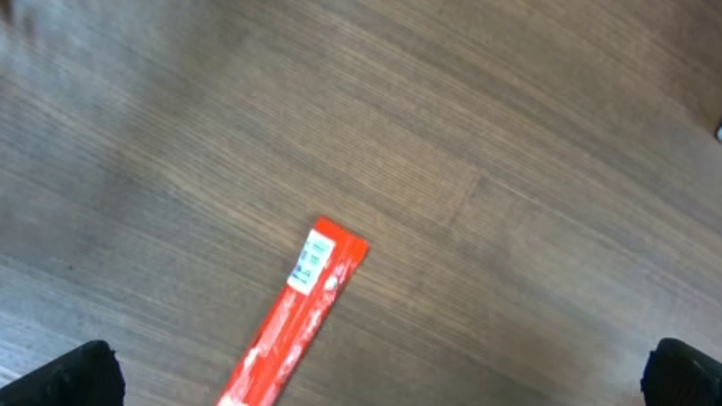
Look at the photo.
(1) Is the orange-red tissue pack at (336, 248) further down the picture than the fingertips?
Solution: No.
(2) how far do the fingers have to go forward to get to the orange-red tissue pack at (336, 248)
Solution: 19.4 cm.
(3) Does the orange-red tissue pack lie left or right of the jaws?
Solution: Left, judging by the image.
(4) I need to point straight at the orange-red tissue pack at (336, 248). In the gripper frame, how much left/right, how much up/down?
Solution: Move the gripper 2.9 cm left and 10.1 cm down.
